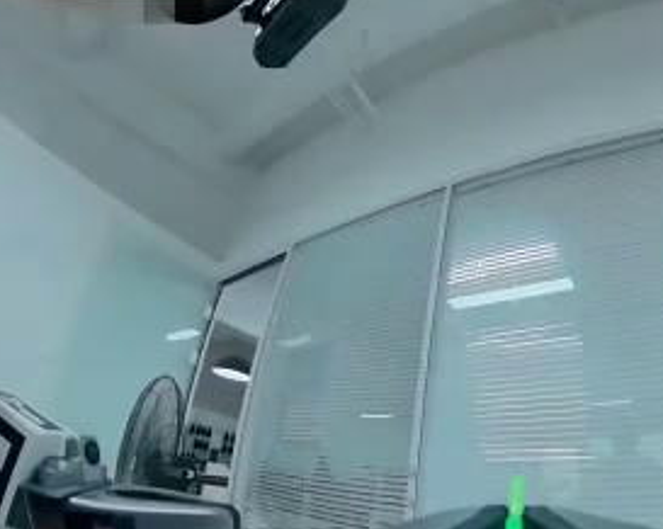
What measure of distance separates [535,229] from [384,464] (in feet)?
3.20

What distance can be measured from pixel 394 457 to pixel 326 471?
1.102ft

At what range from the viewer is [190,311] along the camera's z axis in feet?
9.26

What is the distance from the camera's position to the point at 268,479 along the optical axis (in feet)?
5.06

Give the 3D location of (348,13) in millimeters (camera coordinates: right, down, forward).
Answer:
(-17, -1471, 2130)

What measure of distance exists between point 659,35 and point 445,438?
2076mm

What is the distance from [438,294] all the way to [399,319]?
0.594ft

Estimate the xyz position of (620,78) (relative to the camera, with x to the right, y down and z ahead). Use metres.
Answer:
(1.130, -0.899, 1.216)

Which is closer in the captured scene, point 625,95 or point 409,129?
point 625,95

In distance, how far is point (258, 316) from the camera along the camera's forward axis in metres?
2.95

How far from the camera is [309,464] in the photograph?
138.8 cm

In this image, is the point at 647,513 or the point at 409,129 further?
the point at 409,129

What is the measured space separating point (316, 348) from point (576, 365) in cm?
113.9

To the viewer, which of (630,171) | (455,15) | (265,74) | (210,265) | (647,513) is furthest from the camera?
(210,265)

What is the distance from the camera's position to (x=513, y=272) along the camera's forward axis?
3.715 feet

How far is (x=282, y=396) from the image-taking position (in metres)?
1.72

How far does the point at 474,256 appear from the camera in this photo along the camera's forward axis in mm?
1296

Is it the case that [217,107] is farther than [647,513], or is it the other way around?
[217,107]

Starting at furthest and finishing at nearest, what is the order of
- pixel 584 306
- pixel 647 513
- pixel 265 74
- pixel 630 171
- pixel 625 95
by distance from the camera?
pixel 265 74
pixel 625 95
pixel 630 171
pixel 584 306
pixel 647 513

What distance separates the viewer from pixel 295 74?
2576 millimetres

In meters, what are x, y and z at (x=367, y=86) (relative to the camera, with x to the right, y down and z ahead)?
(0.178, -1.237, 2.593)

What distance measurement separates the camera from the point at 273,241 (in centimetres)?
256.6

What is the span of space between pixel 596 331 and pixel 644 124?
855mm
